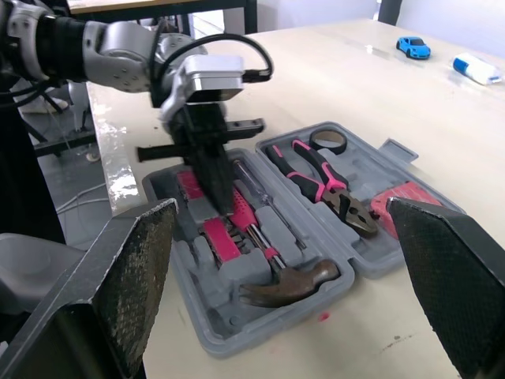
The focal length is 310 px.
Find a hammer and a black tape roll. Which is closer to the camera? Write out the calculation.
Hammer: at (288, 283), depth ≈ 21.9 cm
Black tape roll: at (331, 141), depth ≈ 36.8 cm
Comparison: 21.9 < 36.8
Closer to the camera: hammer
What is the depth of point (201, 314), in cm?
20.2
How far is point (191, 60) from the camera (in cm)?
22.7
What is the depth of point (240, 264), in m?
0.23
